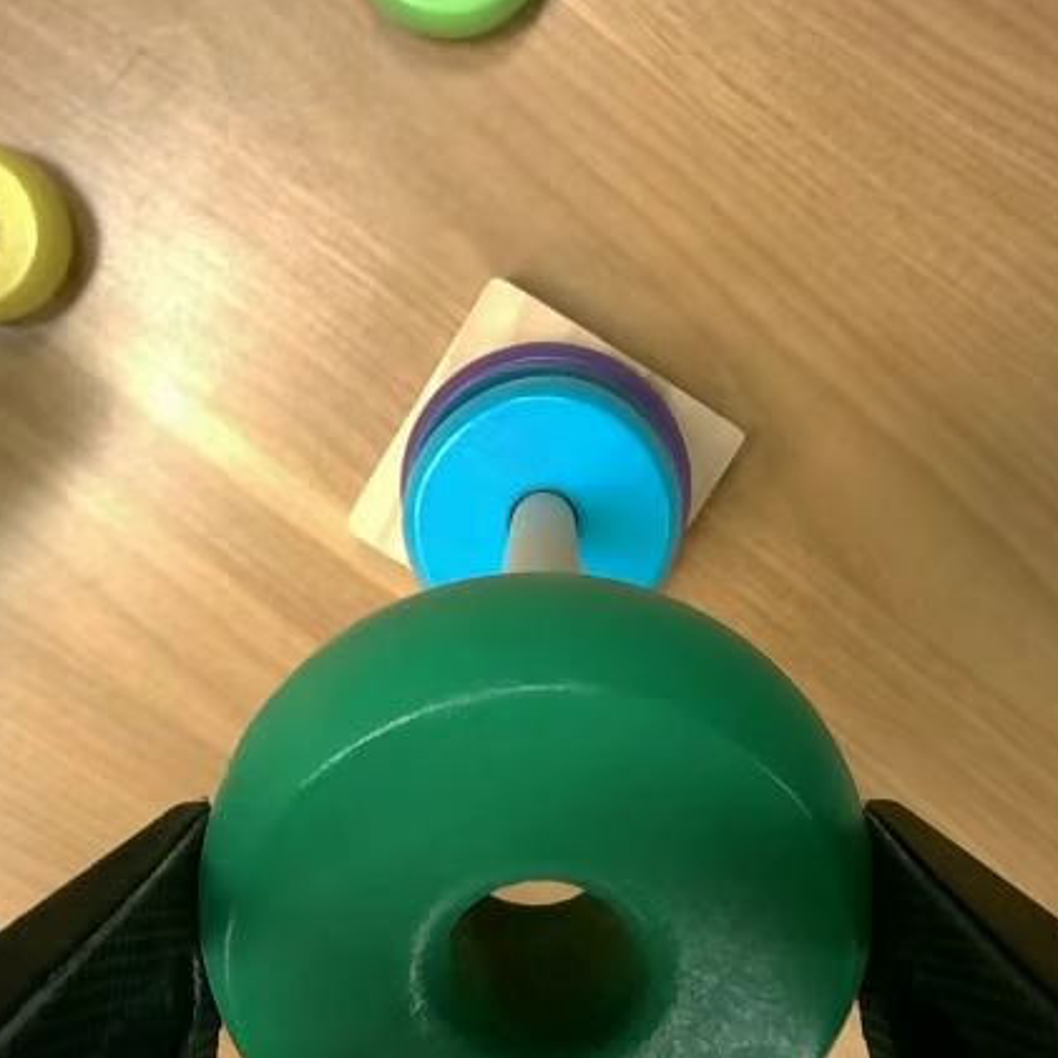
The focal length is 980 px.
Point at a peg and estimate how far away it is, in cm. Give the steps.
Location: (541, 539)
Endpoints: (509, 530), (577, 533)
Span in pixels = √((577 − 509)² + (533 − 530)²) = 68 px
True span ≈ 1.3 cm
Depth = focal length × true span / span in pixels = 980 × 1.3 / 68 = 18.7 cm
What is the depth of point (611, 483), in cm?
21.5
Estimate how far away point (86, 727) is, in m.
0.310
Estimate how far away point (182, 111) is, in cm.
27.7
